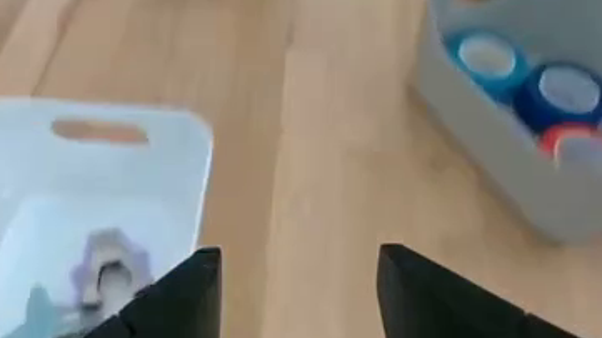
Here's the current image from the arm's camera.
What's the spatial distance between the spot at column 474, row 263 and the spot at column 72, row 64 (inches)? 13.2 inches
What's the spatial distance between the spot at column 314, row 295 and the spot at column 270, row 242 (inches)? 1.7 inches
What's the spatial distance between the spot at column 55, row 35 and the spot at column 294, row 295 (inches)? 11.9 inches
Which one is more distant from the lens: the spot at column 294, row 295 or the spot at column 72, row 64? the spot at column 72, row 64
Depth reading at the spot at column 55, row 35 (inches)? 17.3 inches
